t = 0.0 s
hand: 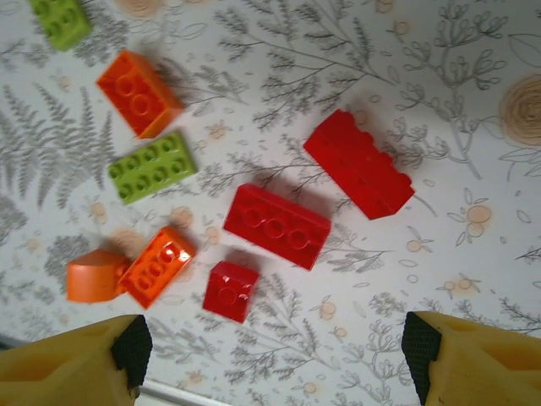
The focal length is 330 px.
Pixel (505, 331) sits eight centimetres from the camera.
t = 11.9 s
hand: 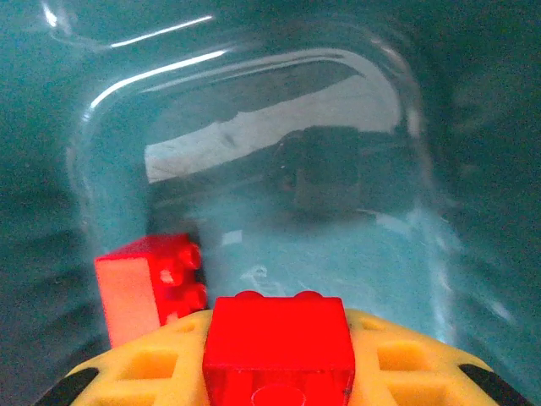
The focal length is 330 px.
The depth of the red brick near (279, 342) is six centimetres.
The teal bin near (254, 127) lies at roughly twelve centimetres from the camera.
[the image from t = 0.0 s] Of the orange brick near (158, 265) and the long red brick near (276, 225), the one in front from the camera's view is the long red brick.
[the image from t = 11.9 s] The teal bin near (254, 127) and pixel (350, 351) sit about eight centimetres from each other.
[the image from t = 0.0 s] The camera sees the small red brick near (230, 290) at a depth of twenty-two centimetres.
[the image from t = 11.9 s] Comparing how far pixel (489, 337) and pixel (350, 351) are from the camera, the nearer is pixel (350, 351).
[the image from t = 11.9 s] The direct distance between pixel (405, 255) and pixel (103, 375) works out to ten centimetres.
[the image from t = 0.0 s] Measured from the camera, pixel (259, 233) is twenty-one centimetres away.
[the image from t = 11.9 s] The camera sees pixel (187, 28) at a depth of eleven centimetres.
